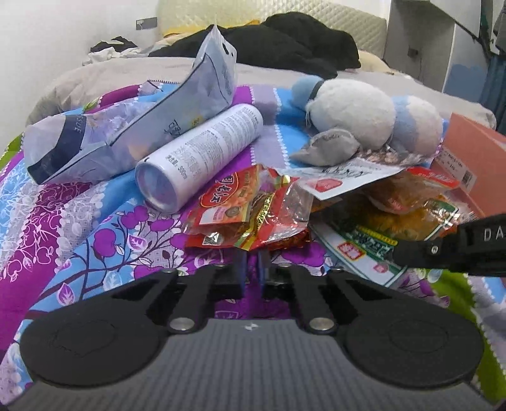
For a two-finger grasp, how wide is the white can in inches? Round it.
about 2 inches
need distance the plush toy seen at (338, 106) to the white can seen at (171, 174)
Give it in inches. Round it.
about 9 inches
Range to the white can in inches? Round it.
about 7 inches
